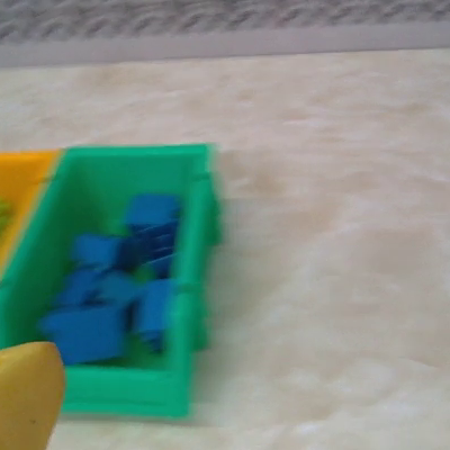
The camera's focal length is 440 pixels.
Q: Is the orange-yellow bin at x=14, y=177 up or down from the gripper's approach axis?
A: down
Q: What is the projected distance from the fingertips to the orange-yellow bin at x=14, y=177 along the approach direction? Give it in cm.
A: 26.1
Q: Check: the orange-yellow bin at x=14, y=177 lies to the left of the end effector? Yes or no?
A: Yes.
